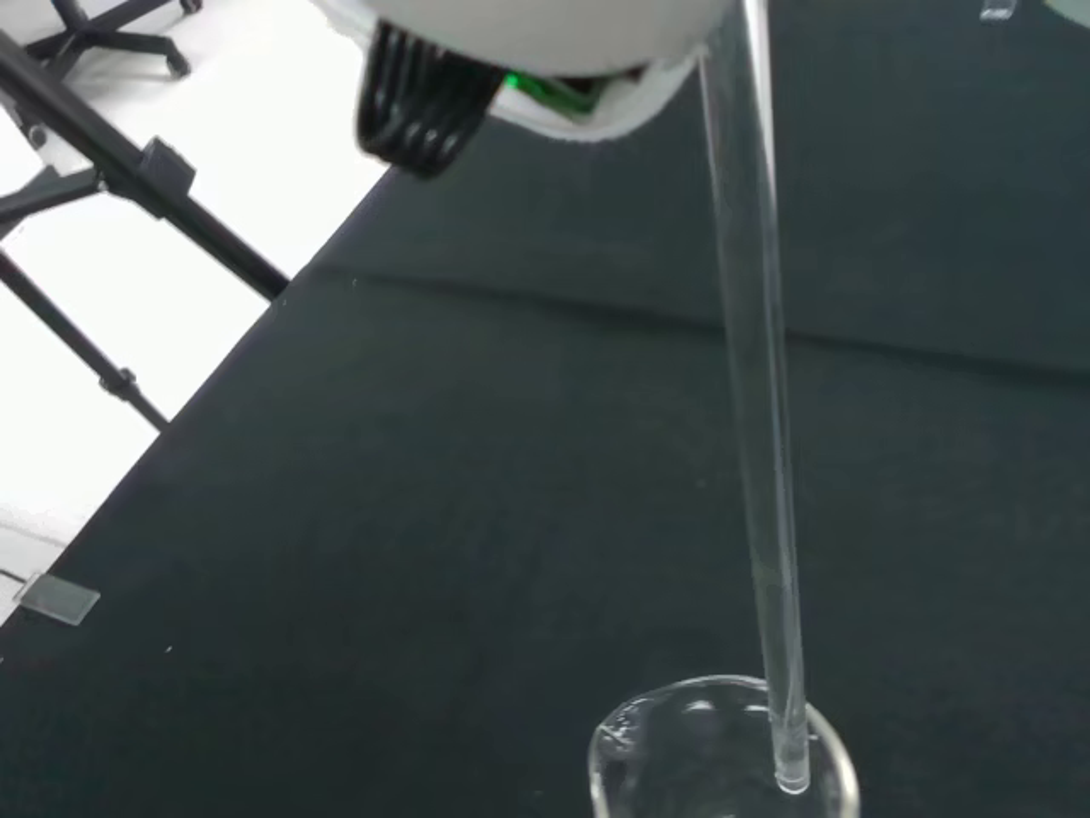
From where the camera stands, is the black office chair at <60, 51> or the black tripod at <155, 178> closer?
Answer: the black tripod
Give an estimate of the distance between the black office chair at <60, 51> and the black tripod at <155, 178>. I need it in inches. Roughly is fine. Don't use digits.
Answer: ninety-five inches
